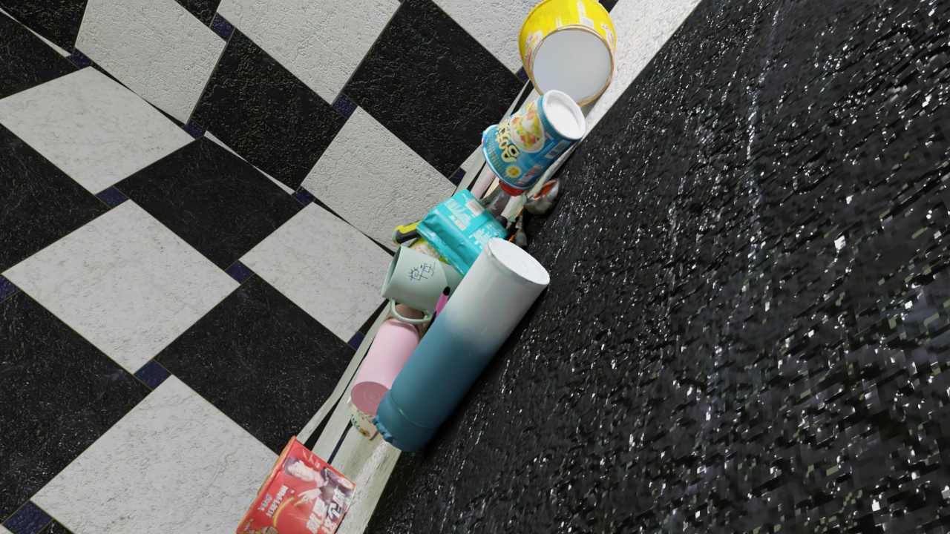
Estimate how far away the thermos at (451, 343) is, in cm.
61.9
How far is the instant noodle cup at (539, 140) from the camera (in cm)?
87.1
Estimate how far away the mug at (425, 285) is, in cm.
103.2
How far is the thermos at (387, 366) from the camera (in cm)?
101.0
